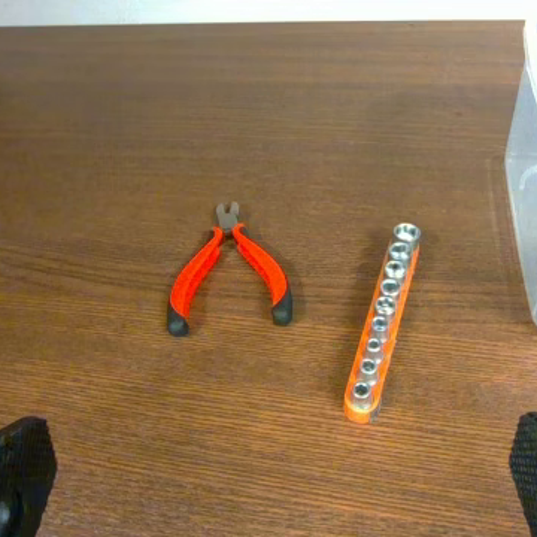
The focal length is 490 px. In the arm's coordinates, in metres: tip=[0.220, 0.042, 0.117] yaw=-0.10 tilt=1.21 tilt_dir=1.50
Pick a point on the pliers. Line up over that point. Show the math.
Pliers: pixel (230, 228)
Where the gripper would land: below the image
Offset right in the image ≈ -0.045 m
Offset up in the image ≈ 0.198 m
Image right, in the arm's axes = (cos(yaw), sin(yaw)) = (cos(-0.10), sin(-0.10)) = (0.995, -0.100)
Image up, in the arm's axes = (-sin(yaw), cos(yaw)) = (0.100, 0.995)
Move = offset right · image right + offset up · image up = -0.045 · (0.995, -0.100) + 0.198 · (0.100, 0.995) = (-0.025, 0.202) m
Goal = tip + move = (0.220, 0.042) + (-0.025, 0.202) = (0.195, 0.244) m
Length of the move = √((-0.025)² + 0.202²) = 0.204 m
Already lined up (within 0.02 m)? 0.204 ≥ 0.02, so no
